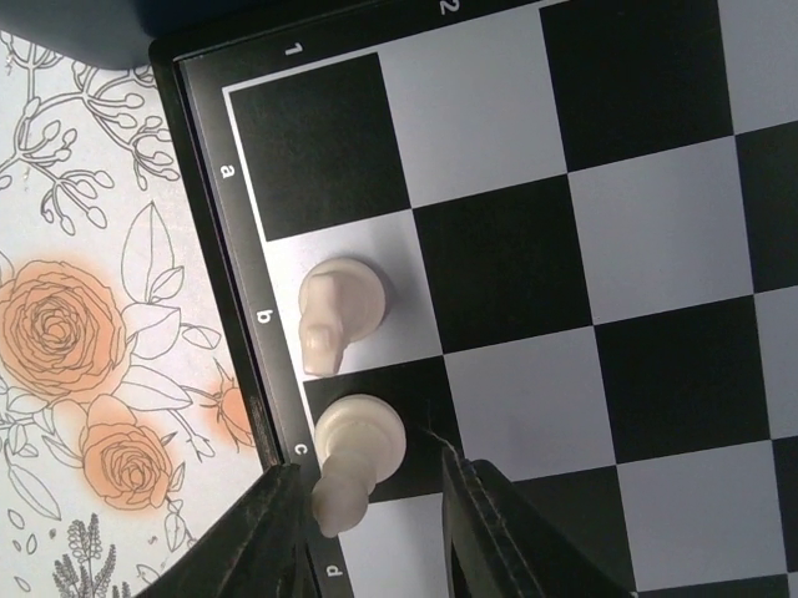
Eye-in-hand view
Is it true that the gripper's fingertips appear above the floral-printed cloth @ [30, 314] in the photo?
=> Nope.
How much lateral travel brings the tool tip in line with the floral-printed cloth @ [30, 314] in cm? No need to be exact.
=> Left by 9 centimeters.
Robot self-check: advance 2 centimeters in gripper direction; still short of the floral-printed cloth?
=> Yep.
